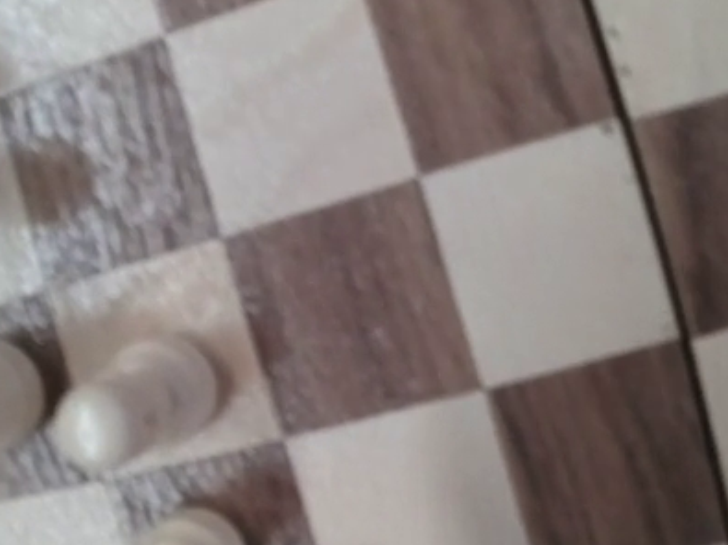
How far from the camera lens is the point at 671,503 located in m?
0.128

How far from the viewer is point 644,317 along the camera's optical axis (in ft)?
0.413

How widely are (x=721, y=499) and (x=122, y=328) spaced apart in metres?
0.090

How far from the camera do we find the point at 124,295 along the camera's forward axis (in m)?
0.137

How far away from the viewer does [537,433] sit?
130 mm

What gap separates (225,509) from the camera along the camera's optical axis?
0.453 ft

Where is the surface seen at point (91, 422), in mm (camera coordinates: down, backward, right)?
(18, -111, -33)

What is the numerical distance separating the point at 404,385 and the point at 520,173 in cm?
3.4

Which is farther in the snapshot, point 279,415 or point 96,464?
point 279,415

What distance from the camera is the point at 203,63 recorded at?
132 mm

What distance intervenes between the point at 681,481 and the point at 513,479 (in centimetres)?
2.3

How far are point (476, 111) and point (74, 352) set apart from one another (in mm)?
70

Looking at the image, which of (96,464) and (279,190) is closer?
(96,464)

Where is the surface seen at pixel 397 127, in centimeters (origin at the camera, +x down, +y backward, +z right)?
(-2.0, -12.9, 0.5)

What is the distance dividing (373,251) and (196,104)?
3.3cm

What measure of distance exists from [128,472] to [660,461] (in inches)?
3.08

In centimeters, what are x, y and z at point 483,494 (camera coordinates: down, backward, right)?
(3.1, -13.2, 1.7)

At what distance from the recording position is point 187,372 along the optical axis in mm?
130

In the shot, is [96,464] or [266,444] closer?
[96,464]

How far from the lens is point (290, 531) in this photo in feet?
0.448

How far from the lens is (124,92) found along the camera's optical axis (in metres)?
0.135
